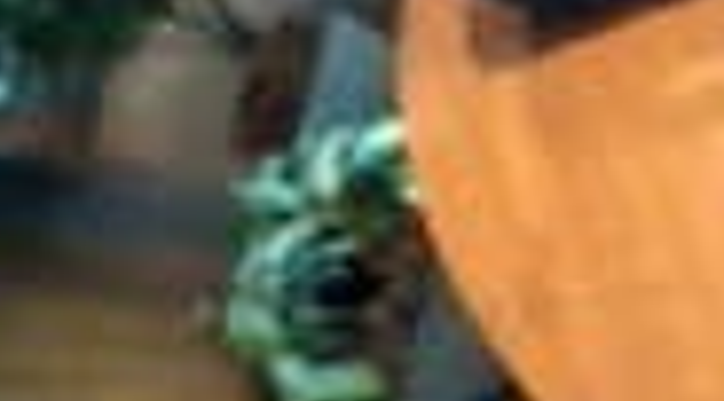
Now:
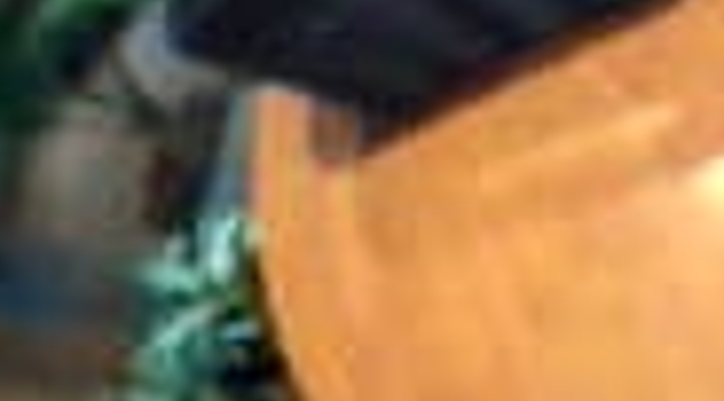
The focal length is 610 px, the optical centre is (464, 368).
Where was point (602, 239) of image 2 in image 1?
out of view
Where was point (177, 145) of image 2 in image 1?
[271, 71]
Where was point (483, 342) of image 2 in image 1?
[666, 236]
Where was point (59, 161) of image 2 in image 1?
[150, 84]
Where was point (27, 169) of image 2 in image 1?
[117, 91]
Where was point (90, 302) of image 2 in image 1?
[181, 221]
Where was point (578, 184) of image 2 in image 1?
out of view
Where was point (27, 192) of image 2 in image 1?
[116, 114]
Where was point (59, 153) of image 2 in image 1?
[150, 76]
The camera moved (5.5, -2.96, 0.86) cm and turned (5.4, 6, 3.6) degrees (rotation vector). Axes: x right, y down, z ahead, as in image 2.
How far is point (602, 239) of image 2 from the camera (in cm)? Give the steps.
Match in image 1: out of view, so can't triangulate
Depth by eye: about 25.2 cm
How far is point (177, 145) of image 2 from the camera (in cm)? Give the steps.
Match in image 1: (271, 71)
Lens distortion: too large to triangulate
Depth by eye: about 171.9 cm
